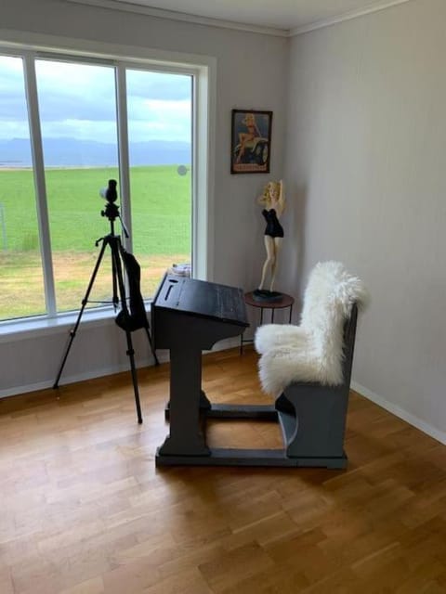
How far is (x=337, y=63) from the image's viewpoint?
304 centimetres

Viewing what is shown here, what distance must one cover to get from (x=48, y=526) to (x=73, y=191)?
2051 mm

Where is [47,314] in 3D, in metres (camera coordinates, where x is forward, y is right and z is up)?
(3.19, -1.22, -0.12)

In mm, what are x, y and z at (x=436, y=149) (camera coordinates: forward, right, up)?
(2477, 1155, 798)

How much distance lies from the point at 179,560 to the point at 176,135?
271 cm

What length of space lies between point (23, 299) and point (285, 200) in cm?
208

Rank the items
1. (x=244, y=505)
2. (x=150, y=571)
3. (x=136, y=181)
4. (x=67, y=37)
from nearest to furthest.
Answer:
(x=150, y=571)
(x=244, y=505)
(x=67, y=37)
(x=136, y=181)

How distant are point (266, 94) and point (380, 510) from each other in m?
2.89

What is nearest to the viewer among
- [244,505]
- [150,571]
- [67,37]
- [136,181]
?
[150,571]

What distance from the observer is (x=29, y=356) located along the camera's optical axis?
3045 millimetres

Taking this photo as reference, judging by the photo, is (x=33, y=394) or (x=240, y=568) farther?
(x=33, y=394)

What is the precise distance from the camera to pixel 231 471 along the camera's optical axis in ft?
7.77

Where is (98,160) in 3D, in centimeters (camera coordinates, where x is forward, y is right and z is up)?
(312, -85, 93)

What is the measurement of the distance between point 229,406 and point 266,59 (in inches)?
99.2

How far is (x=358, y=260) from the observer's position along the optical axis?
10.1 feet

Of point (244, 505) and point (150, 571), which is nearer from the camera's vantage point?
point (150, 571)

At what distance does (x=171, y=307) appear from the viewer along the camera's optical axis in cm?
217

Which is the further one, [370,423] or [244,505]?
[370,423]

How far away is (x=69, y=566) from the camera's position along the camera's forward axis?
5.90 feet

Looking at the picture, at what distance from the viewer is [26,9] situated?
8.45ft

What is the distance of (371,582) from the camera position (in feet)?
5.76

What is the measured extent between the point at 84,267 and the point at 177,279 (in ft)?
3.15

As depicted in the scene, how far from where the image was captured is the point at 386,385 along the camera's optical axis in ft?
9.76
